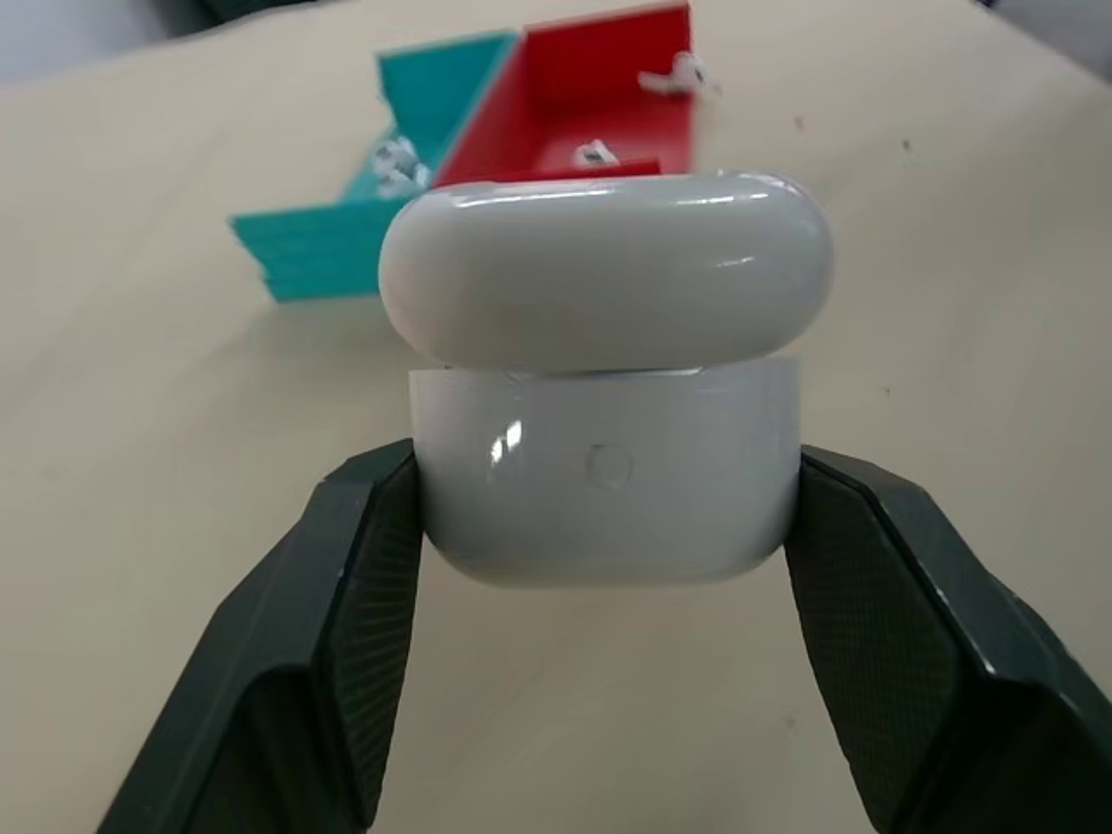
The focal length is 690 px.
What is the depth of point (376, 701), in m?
0.071
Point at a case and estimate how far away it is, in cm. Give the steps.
Pixel: (608, 407)
Edges: (423, 482), (798, 468)
Apparent size = sqrt((798 - 423)**2 + (482 - 468)**2) = 375 px
True size ~ 4.9 cm
Distance = focal length * true size / apparent size = 690 * 4.9 / 375 = 9.0 cm
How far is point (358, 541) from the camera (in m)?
0.070
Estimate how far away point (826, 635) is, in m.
0.082
